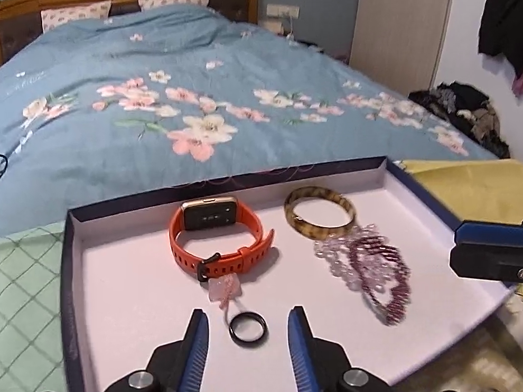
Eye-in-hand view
Q1. What is the depth value of the orange watch in mm?
A1. 239 millimeters.

Q2. The orange watch — how wide is it in reality in mm?
A2. 67 millimeters.

Q3. What's the depth of the blue floral duvet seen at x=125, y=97 in this frame in mm?
A3. 571 millimeters.

